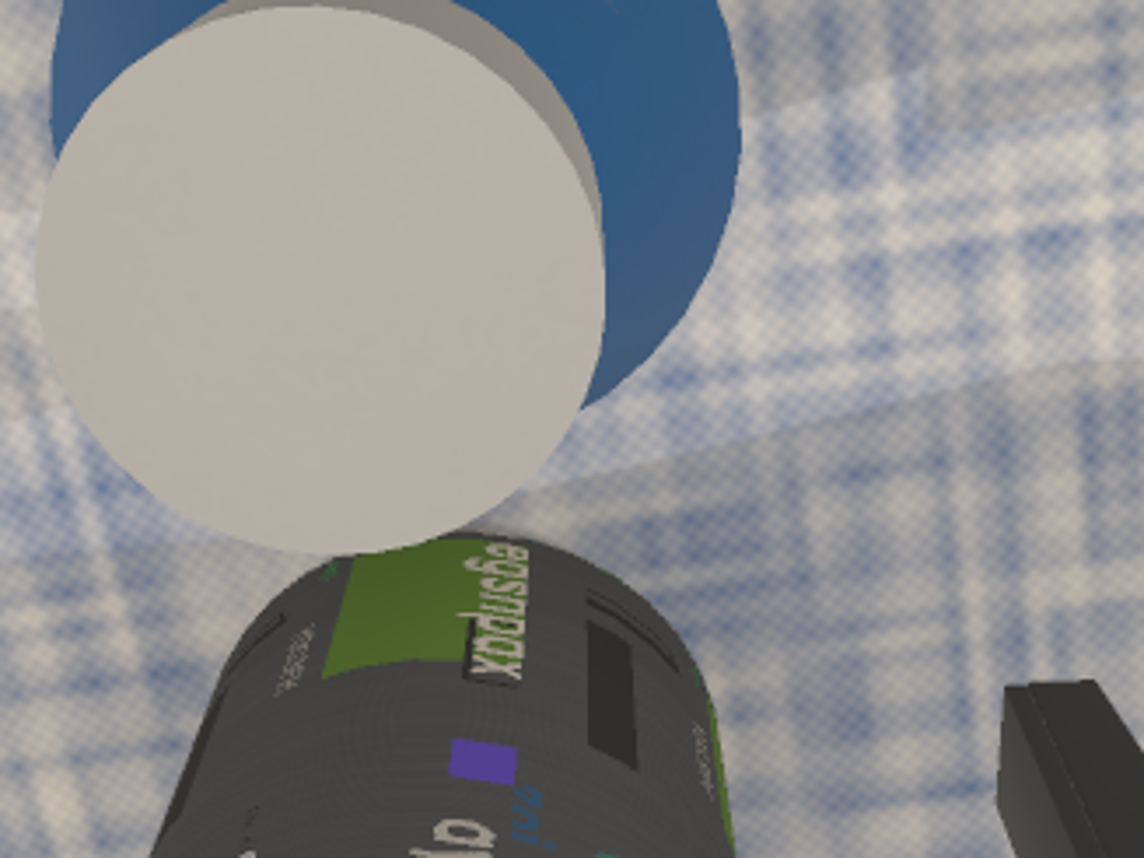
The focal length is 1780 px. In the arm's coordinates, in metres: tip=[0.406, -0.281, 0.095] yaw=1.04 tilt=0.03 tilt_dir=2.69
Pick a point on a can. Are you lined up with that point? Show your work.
Can: at (442, 842)
Spot straight below the gripper: (517, 292)
Offset right in the picture ≈ -0.007 m
Offset up in the picture ≈ -0.032 m
Picture right, in the arm's axes = (cos(yaw), sin(yaw)) = (cos(1.04), sin(1.04)) = (0.506, 0.862)
Picture up, in the arm's axes = (-sin(yaw), cos(yaw)) = (-0.862, 0.506)
Move = offset right × picture right + offset up × picture up = -0.007 × (0.506, 0.862) + (-0.032) × (-0.862, 0.506) = (0.024, -0.022) m
New position = tip + move = (0.406, -0.281) + (0.024, -0.022) = (0.430, -0.303) m
Distance to move = √(0.024² + (-0.022)²) = 0.033 m
Lined up (within 0.02 m)? 0.033 ≥ 0.02, so no
